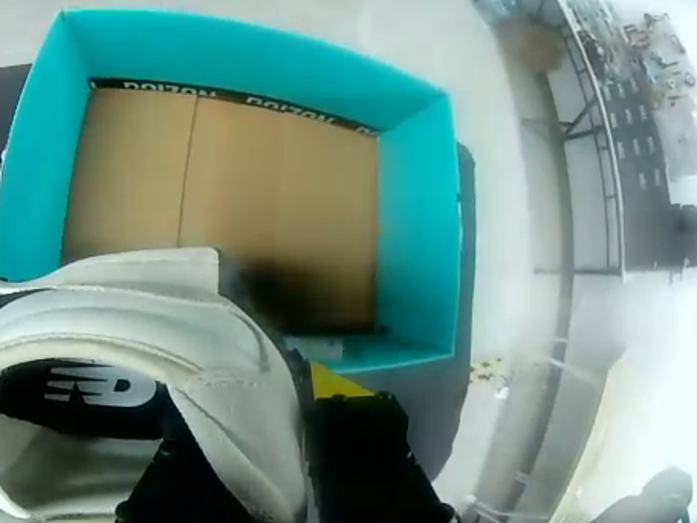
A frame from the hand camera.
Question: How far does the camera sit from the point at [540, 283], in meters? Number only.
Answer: 2.182

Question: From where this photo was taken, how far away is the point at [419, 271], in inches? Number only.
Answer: 14.4

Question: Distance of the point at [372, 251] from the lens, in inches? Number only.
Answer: 17.3

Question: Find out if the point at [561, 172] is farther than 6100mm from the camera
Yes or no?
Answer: no

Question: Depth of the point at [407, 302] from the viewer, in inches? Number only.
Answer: 15.1

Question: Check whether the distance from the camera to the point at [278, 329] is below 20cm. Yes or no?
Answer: no

